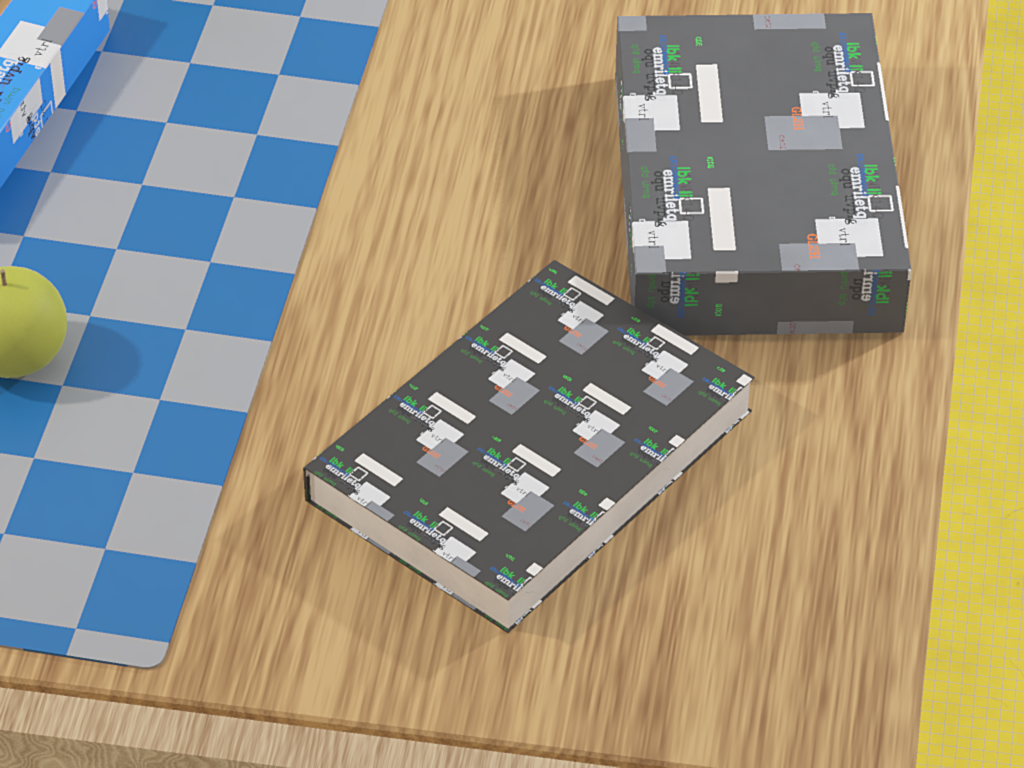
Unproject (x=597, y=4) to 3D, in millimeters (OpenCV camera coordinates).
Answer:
(51, -228, 2036)

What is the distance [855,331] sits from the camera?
1.841 metres

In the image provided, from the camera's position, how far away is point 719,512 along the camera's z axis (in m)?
1.752

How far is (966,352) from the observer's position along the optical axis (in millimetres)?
2734

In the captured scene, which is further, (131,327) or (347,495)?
(131,327)

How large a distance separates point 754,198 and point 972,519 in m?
0.820

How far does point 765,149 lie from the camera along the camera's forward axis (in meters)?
1.874

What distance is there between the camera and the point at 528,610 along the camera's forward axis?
1.704 m

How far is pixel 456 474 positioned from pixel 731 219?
0.736 feet

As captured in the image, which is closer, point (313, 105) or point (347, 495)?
point (347, 495)

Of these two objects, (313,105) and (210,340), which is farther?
(313,105)

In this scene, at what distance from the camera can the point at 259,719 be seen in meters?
1.664

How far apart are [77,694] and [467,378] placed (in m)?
0.270

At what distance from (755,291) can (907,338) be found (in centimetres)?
9.1

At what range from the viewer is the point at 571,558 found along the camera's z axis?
5.628ft

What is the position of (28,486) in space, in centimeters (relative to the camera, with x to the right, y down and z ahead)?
(-25.1, 5.3, 176.0)

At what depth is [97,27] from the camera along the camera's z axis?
199.3 centimetres

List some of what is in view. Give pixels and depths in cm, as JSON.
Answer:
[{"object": "book", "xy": [528, 443], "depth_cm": 174.9}]
